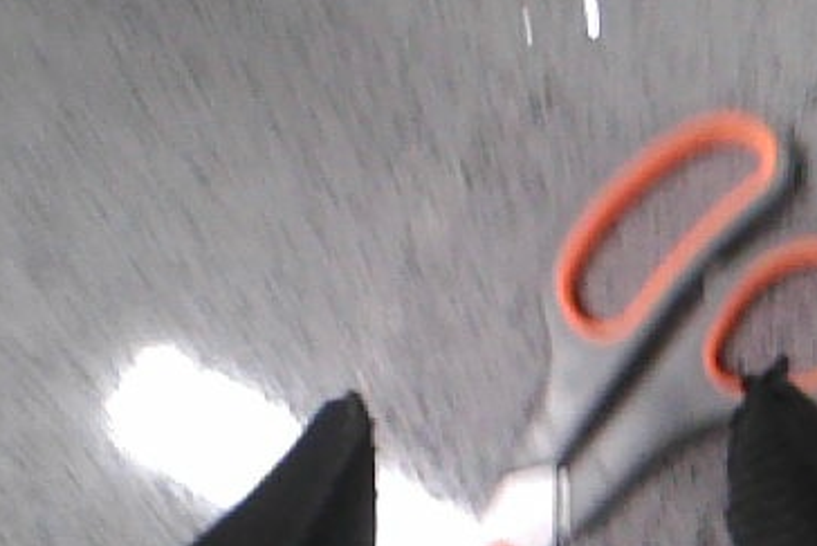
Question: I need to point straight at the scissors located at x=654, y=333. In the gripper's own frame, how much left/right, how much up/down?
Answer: 0.9 inches right; 2.2 inches down

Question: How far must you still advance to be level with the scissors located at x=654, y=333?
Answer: 5.1 inches

